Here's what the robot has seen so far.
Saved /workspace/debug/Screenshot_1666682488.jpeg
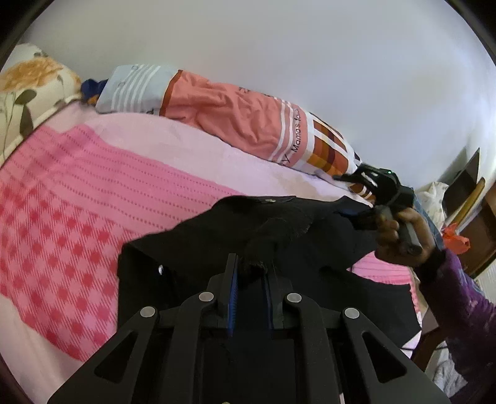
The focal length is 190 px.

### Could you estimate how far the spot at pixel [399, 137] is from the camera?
587 millimetres.

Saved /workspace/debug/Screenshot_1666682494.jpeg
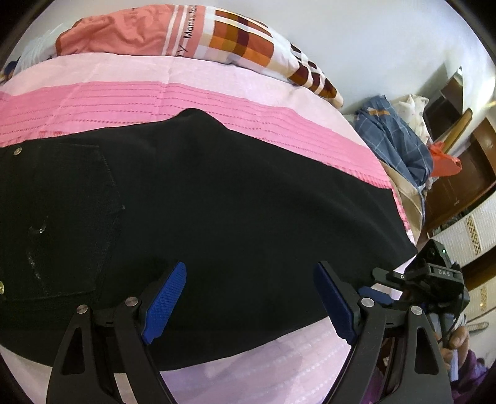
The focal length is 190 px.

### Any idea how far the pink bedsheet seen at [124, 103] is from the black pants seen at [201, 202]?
183 millimetres.

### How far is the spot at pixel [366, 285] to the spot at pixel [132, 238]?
252 millimetres.

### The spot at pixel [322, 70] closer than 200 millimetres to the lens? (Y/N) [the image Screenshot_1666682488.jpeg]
N.

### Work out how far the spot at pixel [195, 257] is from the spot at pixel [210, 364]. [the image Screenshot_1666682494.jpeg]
80 millimetres.

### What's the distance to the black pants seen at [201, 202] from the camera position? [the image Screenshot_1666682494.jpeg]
150 millimetres.

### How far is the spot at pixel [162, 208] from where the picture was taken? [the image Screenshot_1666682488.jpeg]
222 millimetres.

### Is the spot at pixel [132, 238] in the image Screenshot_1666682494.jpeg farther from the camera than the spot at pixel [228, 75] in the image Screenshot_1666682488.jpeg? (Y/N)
N.

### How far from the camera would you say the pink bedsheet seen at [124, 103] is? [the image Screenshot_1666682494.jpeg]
179 millimetres.

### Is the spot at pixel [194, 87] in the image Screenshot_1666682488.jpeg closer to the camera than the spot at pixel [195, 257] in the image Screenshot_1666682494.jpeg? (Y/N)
N.

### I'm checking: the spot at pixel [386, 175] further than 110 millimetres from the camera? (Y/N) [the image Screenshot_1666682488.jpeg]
Y.

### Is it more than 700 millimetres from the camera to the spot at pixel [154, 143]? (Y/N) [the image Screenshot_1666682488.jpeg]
N.

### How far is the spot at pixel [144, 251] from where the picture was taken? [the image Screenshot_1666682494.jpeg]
113 millimetres.

